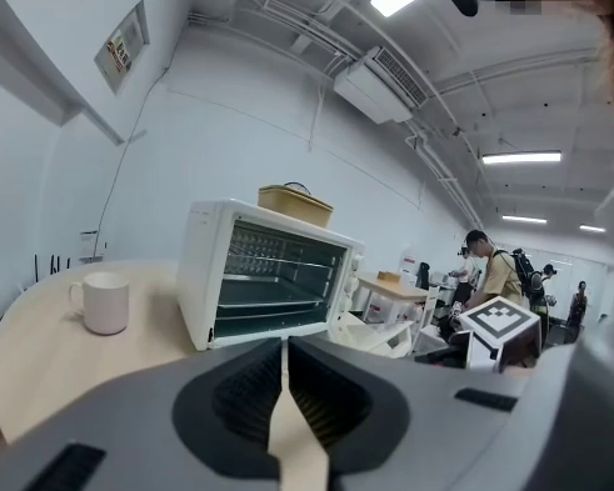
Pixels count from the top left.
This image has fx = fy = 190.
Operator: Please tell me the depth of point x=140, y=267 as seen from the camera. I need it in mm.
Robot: Roughly 523mm.
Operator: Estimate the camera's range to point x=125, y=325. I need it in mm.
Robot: Roughly 235mm.
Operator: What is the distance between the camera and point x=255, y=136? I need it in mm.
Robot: Roughly 1724mm.
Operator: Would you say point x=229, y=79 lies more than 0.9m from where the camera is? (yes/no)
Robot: Yes.
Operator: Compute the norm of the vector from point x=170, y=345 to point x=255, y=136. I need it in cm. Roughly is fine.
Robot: Roughly 198cm.
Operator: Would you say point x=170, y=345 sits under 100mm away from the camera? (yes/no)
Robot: No.
